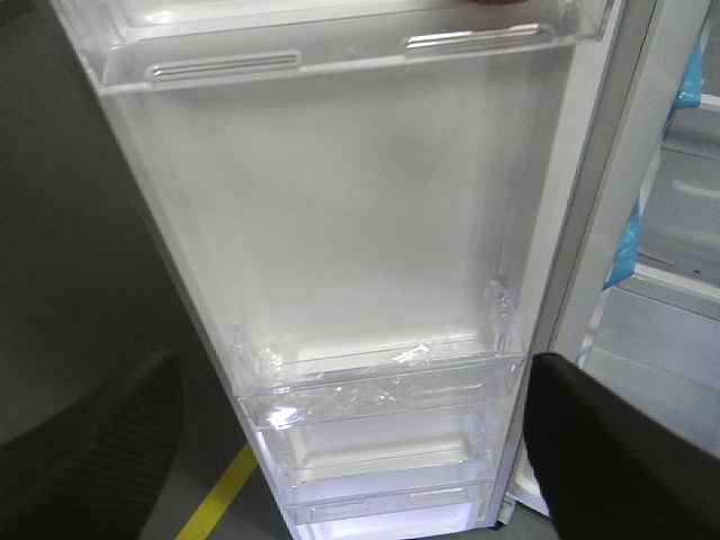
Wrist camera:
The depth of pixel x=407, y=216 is nineteen inches.
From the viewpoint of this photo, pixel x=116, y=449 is three inches away.
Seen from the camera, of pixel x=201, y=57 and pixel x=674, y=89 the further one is pixel x=674, y=89.
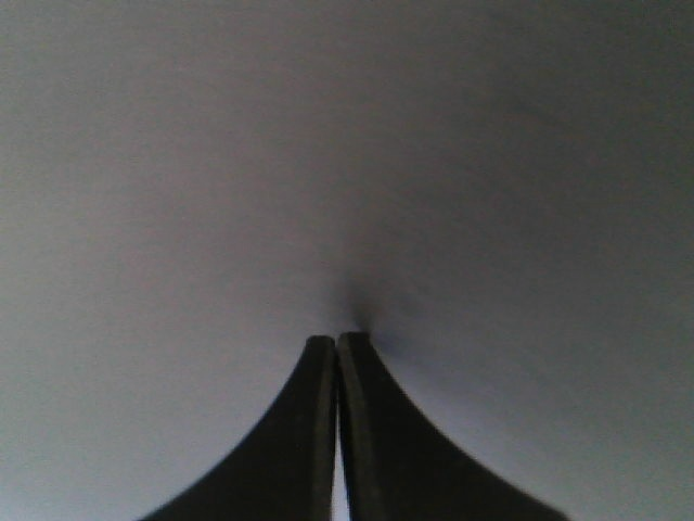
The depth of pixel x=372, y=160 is four inches.
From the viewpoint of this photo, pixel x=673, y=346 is four inches away.
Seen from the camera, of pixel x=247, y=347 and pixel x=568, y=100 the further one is pixel x=247, y=347.
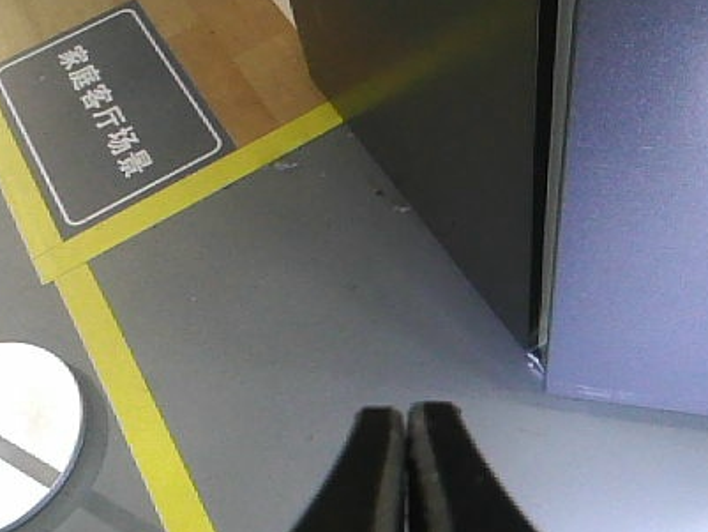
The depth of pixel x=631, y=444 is forty-two inches.
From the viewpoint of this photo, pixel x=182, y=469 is forty-seven inches away.
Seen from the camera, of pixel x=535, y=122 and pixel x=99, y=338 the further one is pixel x=99, y=338.
